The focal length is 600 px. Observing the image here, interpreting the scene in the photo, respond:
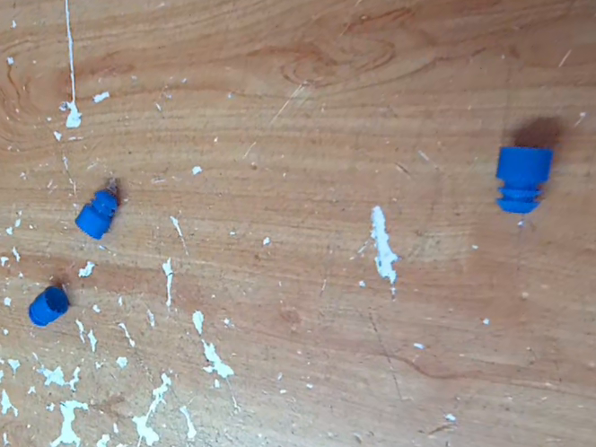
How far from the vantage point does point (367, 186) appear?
256mm

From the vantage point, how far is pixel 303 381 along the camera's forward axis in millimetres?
262

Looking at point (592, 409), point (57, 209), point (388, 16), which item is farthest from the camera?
point (57, 209)

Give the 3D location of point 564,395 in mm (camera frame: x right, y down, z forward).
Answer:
(90, 58, 229)

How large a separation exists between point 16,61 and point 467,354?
274 mm

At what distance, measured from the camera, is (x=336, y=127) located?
0.262 metres

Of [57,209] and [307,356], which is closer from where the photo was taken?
[307,356]

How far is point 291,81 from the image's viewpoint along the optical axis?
10.61 inches

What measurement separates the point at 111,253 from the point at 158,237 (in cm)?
3.0

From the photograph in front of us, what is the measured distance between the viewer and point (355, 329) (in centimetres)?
25.5

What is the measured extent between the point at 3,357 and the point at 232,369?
0.513 feet

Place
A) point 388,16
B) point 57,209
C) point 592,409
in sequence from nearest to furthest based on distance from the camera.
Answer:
point 592,409 → point 388,16 → point 57,209

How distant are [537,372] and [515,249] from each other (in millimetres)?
42

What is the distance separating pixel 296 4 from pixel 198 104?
0.058m

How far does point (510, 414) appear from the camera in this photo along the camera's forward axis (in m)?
0.234

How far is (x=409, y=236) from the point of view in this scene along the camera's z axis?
9.82 inches

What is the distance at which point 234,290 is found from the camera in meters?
0.276

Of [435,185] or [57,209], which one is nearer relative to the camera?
[435,185]

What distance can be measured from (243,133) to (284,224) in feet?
0.142

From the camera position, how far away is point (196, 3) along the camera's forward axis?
28.8cm

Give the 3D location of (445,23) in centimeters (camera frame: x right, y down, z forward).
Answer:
(5.1, -6.7, 24.8)

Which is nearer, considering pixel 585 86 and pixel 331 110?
pixel 585 86

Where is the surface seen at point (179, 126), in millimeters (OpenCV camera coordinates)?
(-58, -43, 289)
